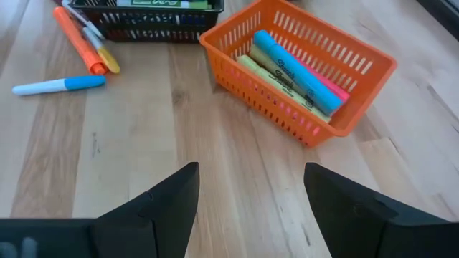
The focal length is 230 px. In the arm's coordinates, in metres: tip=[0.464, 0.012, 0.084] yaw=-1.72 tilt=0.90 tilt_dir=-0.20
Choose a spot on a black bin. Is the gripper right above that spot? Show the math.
Black bin: at (147, 20)
Where the gripper would land: (235, 212)
Error right in the image ≈ -0.100 m
Error up in the image ≈ 0.199 m
Image right, in the arm's axes = (cos(yaw), sin(yaw)) = (cos(-1.72), sin(-1.72)) = (-0.149, -0.989)
Image up, in the arm's axes = (-sin(yaw), cos(yaw)) = (0.989, -0.149)
Move = error right × image right + error up × image up = -0.100 × (-0.149, -0.989) + 0.199 × (0.989, -0.149) = (0.212, 0.069) m
Goal = tip + move = (0.464, 0.012) + (0.212, 0.069) = (0.676, 0.081) m
Length of the move = √(0.212² + 0.069²) = 0.223 m
Lined up (within 0.02 m)? 0.223 ≥ 0.02, so no
